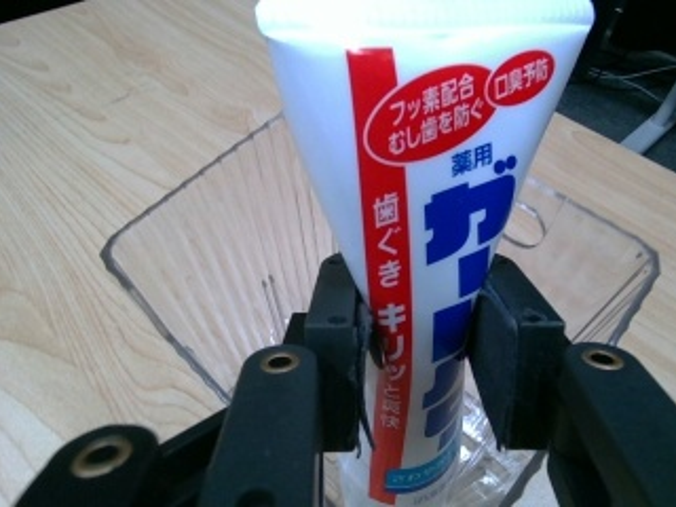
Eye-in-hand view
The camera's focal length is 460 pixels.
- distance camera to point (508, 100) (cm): 6
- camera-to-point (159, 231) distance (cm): 13
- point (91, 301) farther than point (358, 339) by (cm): 16
